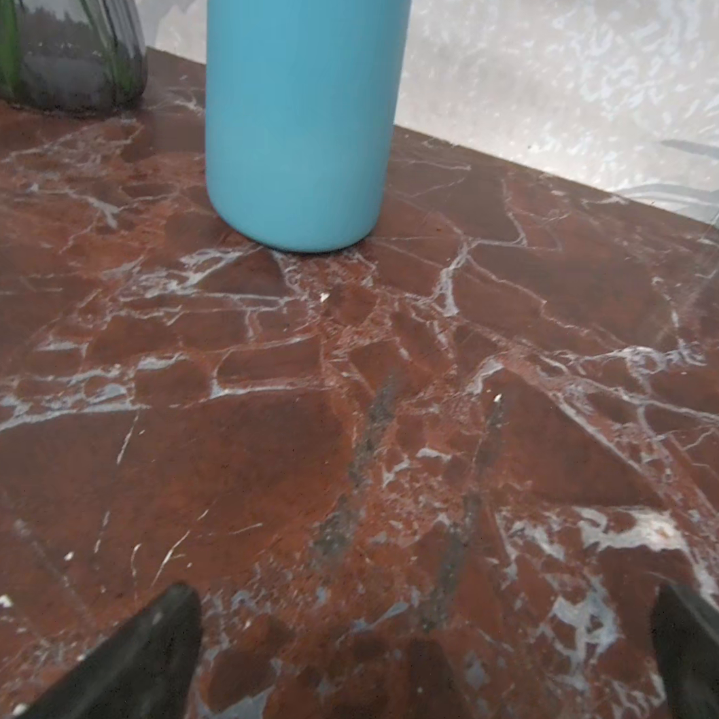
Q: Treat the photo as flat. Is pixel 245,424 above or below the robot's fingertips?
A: Above.
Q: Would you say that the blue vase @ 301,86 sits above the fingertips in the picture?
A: Yes.
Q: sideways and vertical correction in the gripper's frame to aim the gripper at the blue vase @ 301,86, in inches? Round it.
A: 2 in to the left, 4 in up.
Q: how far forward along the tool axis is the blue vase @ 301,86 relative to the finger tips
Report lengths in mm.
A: 172 mm forward.
